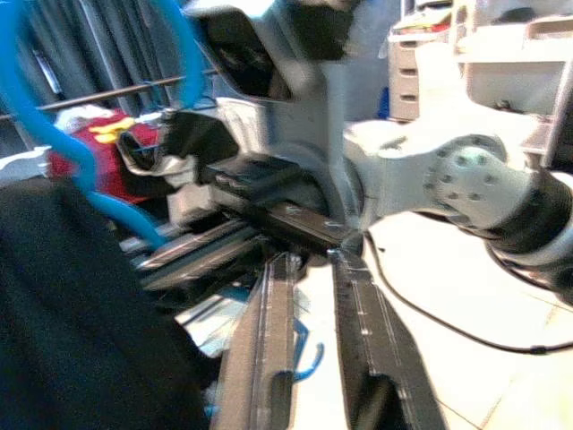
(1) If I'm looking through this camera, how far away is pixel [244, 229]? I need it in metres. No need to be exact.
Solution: approx. 0.15 metres
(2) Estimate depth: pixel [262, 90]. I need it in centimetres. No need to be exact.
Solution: approx. 16 centimetres
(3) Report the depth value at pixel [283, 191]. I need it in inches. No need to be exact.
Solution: approx. 6 inches
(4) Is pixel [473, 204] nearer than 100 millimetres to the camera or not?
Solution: no
